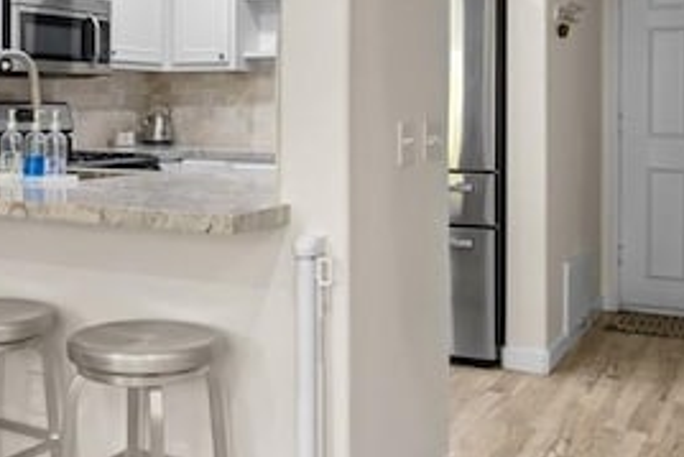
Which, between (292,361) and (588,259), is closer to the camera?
(292,361)

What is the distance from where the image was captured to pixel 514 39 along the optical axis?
466 cm

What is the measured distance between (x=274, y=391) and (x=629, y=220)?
4065 mm

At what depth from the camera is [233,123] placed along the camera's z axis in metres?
6.03

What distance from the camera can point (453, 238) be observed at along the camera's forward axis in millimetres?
4658

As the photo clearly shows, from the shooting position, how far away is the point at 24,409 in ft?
9.25

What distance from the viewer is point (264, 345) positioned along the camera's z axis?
2473mm

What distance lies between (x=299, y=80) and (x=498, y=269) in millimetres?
2475

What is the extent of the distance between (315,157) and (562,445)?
1770mm

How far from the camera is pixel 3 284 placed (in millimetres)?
2774

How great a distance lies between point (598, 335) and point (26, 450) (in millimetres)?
3556

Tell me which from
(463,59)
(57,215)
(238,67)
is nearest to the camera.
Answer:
(57,215)

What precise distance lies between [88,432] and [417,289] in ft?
3.19

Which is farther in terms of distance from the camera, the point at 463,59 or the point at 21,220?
the point at 463,59

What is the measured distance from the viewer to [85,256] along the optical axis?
2.65 m

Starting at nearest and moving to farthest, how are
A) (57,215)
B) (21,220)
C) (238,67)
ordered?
(57,215)
(21,220)
(238,67)

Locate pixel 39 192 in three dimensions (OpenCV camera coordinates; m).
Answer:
(-0.80, -0.09, 2.62)

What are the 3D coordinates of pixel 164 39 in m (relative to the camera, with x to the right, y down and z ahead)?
(-1.00, -1.07, 5.64)

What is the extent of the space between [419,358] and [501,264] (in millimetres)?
1818

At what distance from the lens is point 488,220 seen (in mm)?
4634

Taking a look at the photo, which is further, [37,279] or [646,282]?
[646,282]

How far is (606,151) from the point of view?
240 inches

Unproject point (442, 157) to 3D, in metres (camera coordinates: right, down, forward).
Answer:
(0.29, -0.21, 3.08)
